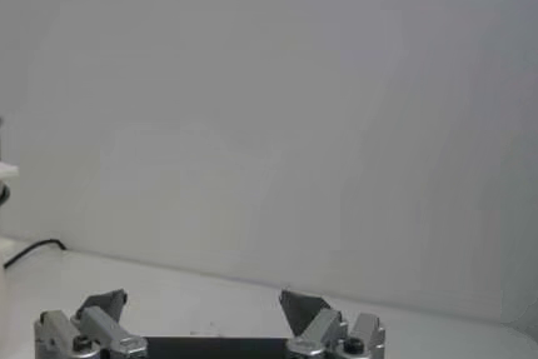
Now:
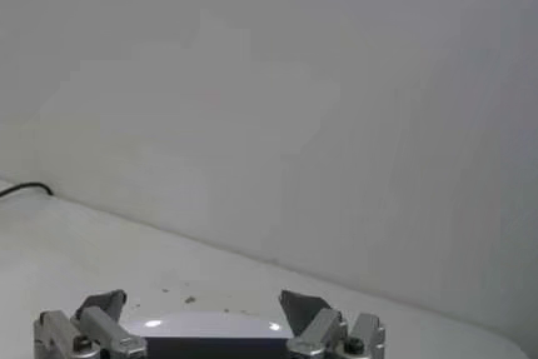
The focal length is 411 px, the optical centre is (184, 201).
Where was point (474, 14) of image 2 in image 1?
[440, 38]
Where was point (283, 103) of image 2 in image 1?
[277, 137]
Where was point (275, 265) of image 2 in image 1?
[291, 290]
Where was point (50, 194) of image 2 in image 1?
[64, 249]
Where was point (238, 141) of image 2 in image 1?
[239, 178]
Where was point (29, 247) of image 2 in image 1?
[55, 306]
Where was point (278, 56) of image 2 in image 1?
[266, 95]
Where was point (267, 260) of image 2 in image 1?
[282, 286]
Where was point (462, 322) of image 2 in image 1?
[477, 321]
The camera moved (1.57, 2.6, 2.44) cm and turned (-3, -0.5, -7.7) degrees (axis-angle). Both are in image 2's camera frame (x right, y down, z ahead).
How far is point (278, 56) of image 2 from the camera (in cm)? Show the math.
Match in image 1: (266, 95)
Lens distortion: small
With the camera's turn undone = (266, 95) rotated by (3, 0.5, 7.7) degrees = (286, 84)
Shift in y = 84 - 56 = 28 px
Pixels from centre = 84 - 201 = -117 px
Depth = (focal length * move down - pixels from centre * move ahead) / shift = (411 * 2.6 - (-117) * 2.44) / 28 = (1068.6 - (-285.48)) / 28 = 1354.08 / 28 = 48.4 cm
